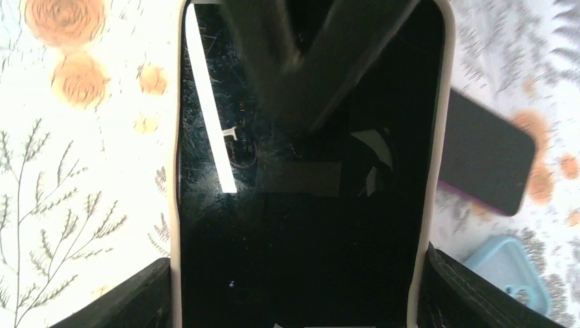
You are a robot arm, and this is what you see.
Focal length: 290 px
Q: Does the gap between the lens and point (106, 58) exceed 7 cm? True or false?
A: true
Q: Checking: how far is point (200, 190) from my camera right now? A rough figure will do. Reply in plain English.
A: Seen from the camera, point (200, 190) lies at a depth of 8 cm.
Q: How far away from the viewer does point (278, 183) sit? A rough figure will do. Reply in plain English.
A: Along the camera's viewing axis, point (278, 183) is 8 cm out.
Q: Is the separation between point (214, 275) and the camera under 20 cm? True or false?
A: true
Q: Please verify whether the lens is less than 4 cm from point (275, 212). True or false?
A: false
